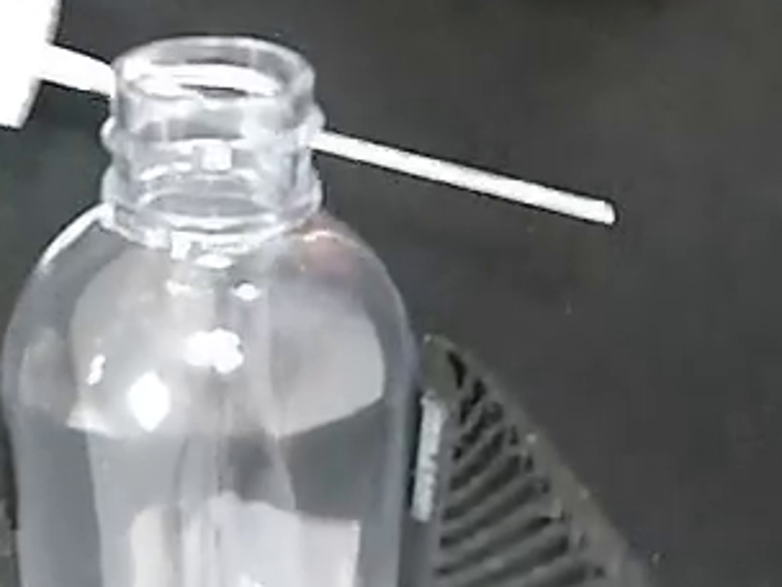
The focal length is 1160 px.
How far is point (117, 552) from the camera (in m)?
0.117
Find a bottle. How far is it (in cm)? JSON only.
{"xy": [209, 359], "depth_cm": 11.6}
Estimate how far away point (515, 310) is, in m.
0.210
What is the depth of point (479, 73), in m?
0.203
